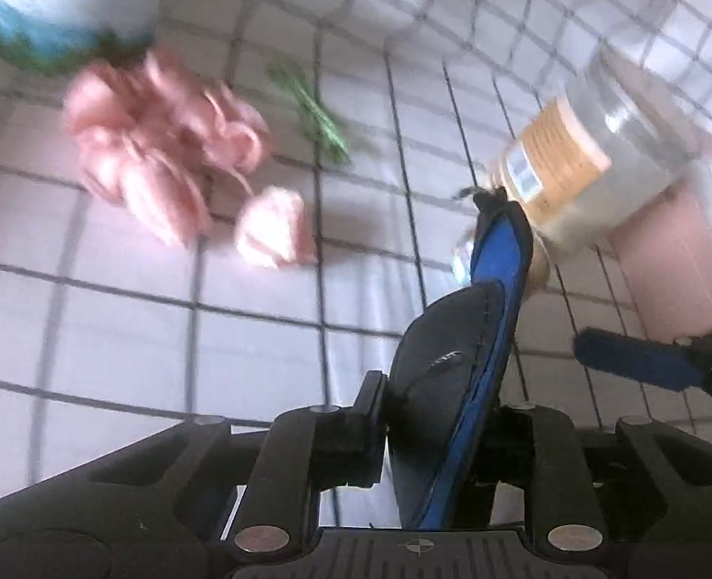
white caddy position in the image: Not in frame
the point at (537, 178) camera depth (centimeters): 24.7
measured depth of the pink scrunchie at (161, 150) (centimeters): 17.5
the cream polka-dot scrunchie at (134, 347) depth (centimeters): Can't see any cream polka-dot scrunchie
